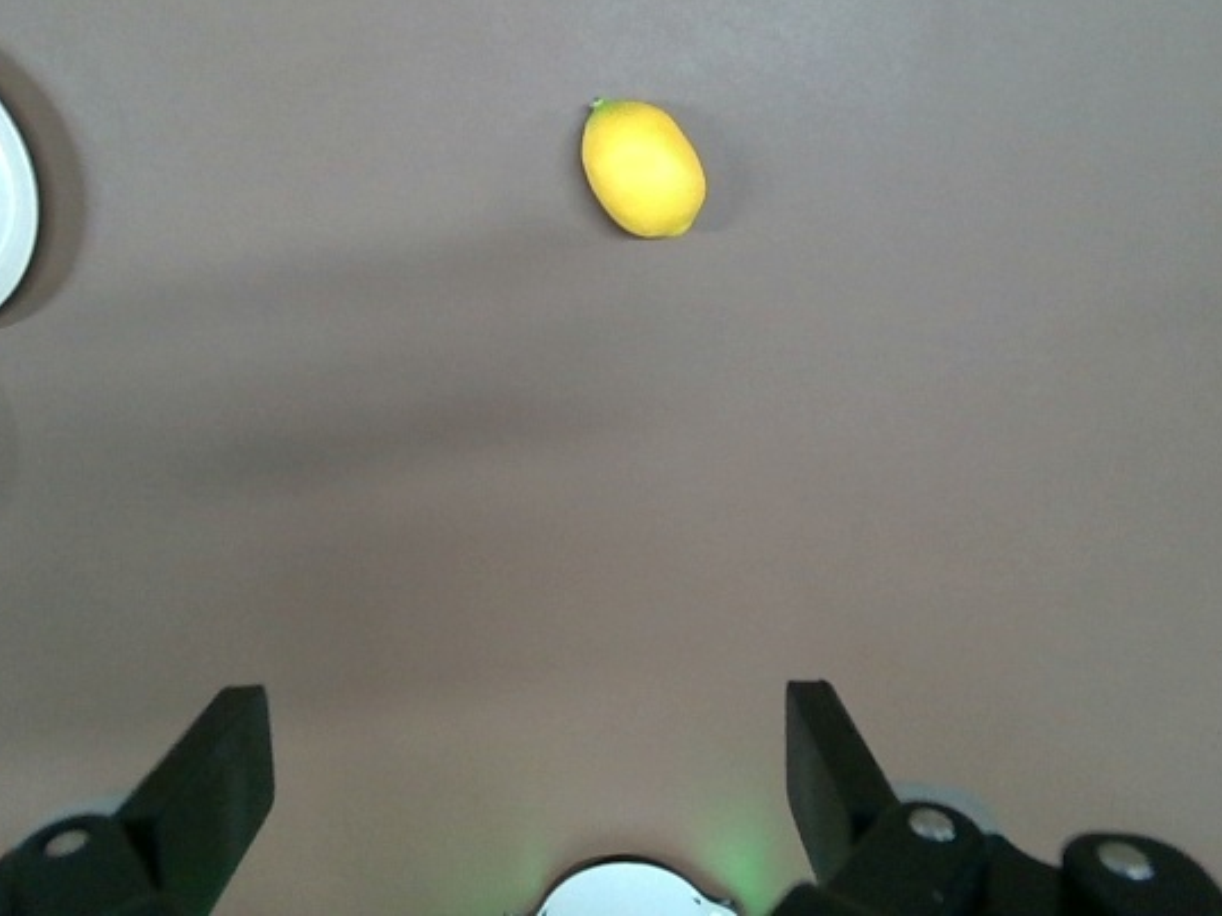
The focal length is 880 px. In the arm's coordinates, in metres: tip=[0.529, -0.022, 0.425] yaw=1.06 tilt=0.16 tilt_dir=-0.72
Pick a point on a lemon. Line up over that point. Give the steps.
Lemon: at (640, 162)
Where the gripper would land: (586, 291)
Error right in the picture ≈ 0.033 m
Error up in the picture ≈ 0.085 m
Picture right, in the arm's axes = (cos(yaw), sin(yaw)) = (cos(1.06), sin(1.06)) = (0.489, 0.872)
Picture up, in the arm's axes = (-sin(yaw), cos(yaw)) = (-0.872, 0.489)
Move = error right × picture right + error up × picture up = 0.033 × (0.489, 0.872) + 0.085 × (-0.872, 0.489) = (-0.058, 0.070) m
Goal = tip + move = (0.529, -0.022) + (-0.058, 0.070) = (0.471, 0.048) m
Distance to move = √((-0.058)² + 0.070²) = 0.091 m
Lined up before moving (within 0.02 m)? 0.091 ≥ 0.02, so no
